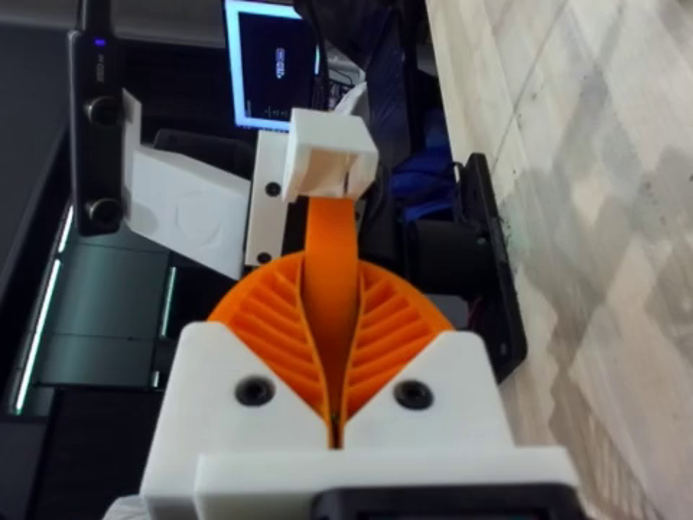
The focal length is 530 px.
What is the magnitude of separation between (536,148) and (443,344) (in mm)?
287

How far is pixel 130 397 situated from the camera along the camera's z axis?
1.556 metres

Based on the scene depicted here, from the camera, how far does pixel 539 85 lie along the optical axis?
15.05 inches

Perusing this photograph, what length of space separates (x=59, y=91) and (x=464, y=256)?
309.2cm

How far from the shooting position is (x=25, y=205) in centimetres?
247.8

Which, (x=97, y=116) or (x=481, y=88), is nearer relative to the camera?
(x=97, y=116)

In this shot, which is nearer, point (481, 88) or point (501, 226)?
point (501, 226)

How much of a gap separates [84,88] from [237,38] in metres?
1.785

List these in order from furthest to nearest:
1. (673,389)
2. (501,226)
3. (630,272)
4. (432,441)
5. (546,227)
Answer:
(501,226) > (546,227) > (630,272) > (673,389) > (432,441)

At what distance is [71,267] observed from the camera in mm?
3209

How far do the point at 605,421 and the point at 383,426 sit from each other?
0.710ft

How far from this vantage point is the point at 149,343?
3.251 meters

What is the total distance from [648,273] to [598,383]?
0.069 meters

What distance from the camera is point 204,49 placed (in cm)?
330.5

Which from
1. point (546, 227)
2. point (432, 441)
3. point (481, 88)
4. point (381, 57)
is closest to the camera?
point (432, 441)

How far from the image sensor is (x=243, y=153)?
1.139 ft

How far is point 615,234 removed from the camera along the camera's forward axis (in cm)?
28.4

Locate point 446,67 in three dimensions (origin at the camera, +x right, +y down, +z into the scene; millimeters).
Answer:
(116, -224, 617)

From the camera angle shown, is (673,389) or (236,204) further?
(236,204)

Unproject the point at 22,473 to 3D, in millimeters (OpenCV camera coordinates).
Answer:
(-1173, 772, 1857)

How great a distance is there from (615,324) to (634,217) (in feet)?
0.181

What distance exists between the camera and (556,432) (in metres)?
0.329

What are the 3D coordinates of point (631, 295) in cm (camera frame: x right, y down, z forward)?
(14.1, 1.7, 26.9)
